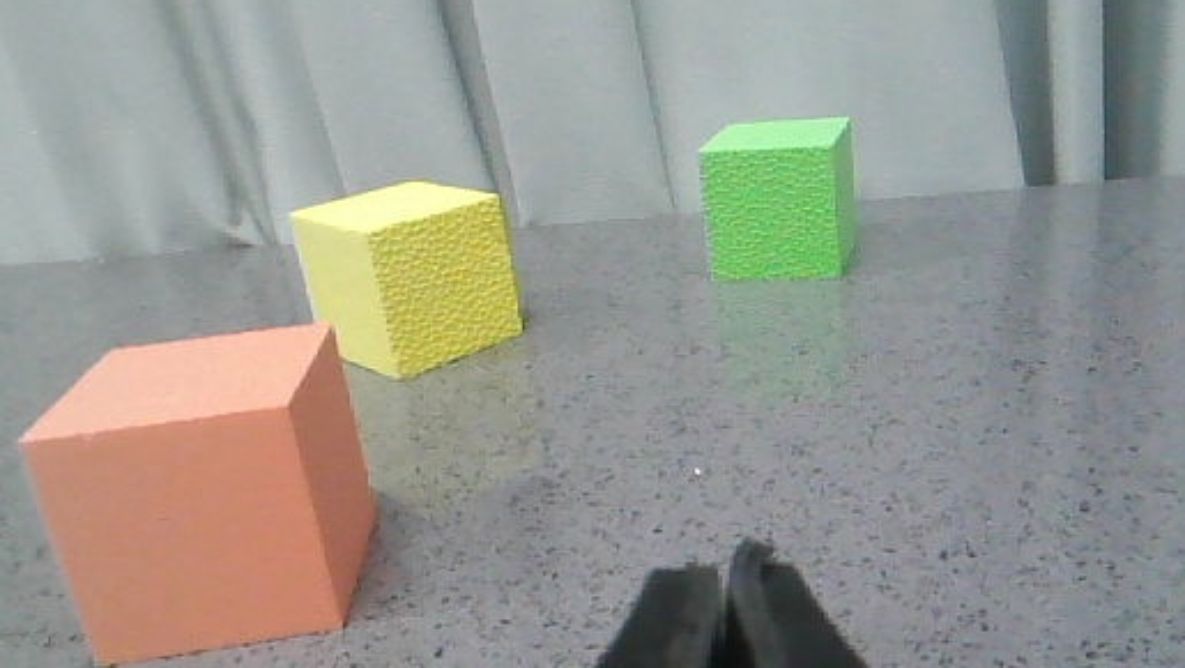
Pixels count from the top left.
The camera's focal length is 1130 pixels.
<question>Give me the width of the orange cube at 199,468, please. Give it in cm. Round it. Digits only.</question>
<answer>8</answer>
